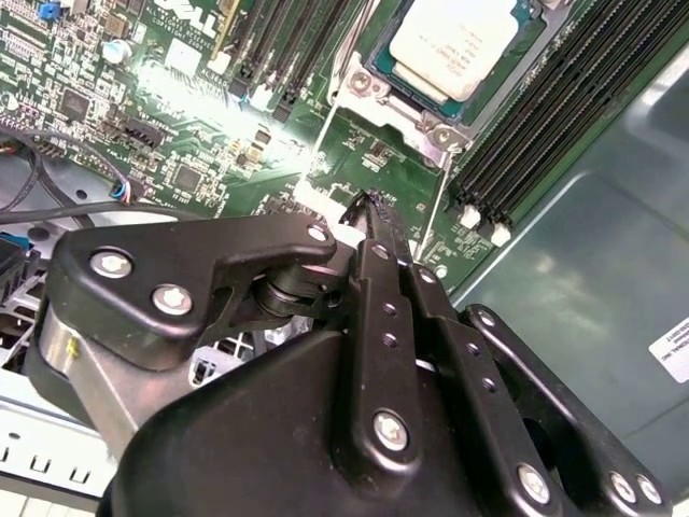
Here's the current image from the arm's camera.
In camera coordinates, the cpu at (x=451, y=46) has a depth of 18 centimetres.
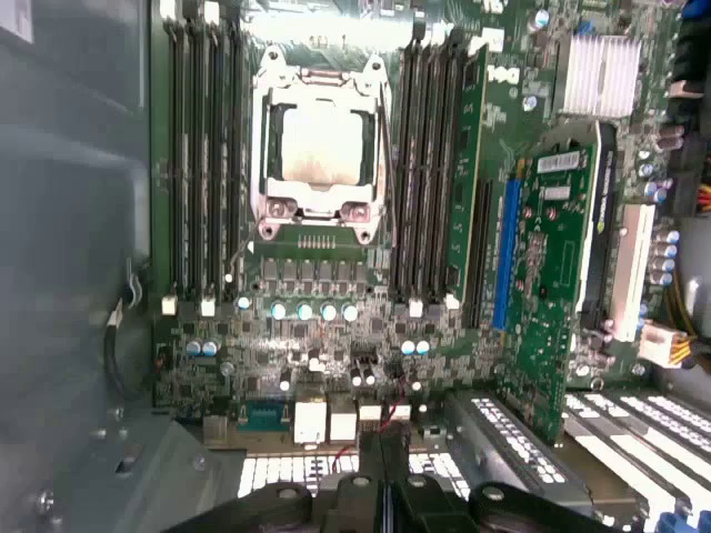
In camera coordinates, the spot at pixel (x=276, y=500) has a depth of 9 centimetres.
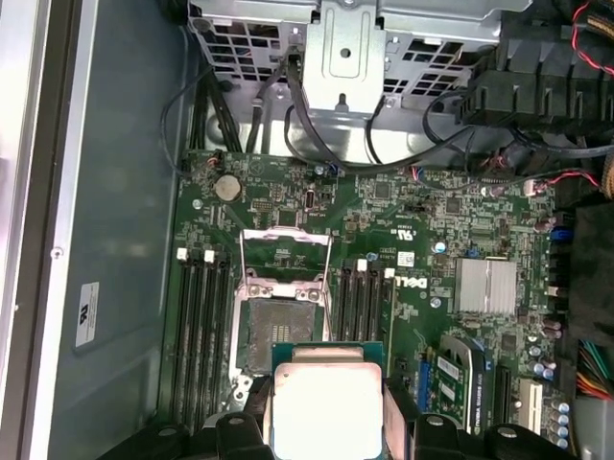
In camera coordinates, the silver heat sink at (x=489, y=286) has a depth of 29 centimetres.
